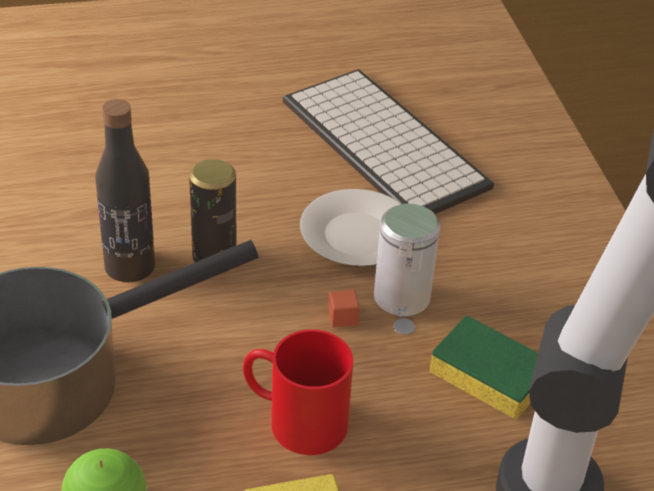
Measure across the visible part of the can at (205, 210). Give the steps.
True size ≈ 5.1 cm
Opposite edges: (190, 211), (235, 209)
Size in the image = √((235 - 190)² + (211 - 209)²) = 45 px
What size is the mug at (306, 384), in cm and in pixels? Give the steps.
True size ≈ 12.7 cm
Opposite edges: (285, 336), (334, 447)
Size in the image = √((334 - 285)² + (447 - 336)²) = 121 px
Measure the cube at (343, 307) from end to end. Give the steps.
True size ≈ 4.0 cm
Opposite edges: (342, 290), (345, 325)
Size in the image = √((345 - 342)² + (325 - 290)²) = 35 px
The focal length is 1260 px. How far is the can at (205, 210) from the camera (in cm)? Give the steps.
Depth = focal length × true size / size in the image = 1260 × 5.1 / 45 = 142.8 cm
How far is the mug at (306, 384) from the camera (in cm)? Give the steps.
Depth = focal length × true size / size in the image = 1260 × 12.7 / 121 = 132.2 cm
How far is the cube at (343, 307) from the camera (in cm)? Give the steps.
Depth = focal length × true size / size in the image = 1260 × 4.0 / 35 = 144.0 cm
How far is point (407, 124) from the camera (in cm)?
170.9
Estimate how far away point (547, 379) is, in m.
1.114
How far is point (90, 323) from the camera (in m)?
1.388
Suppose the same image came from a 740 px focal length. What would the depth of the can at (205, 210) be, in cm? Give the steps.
Depth = focal length × true size / size in the image = 740 × 5.1 / 45 = 83.9 cm
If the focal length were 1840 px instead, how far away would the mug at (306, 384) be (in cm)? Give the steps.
Depth = focal length × true size / size in the image = 1840 × 12.7 / 121 = 193.1 cm
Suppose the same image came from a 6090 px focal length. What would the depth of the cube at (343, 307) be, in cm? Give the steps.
Depth = focal length × true size / size in the image = 6090 × 4.0 / 35 = 696.0 cm
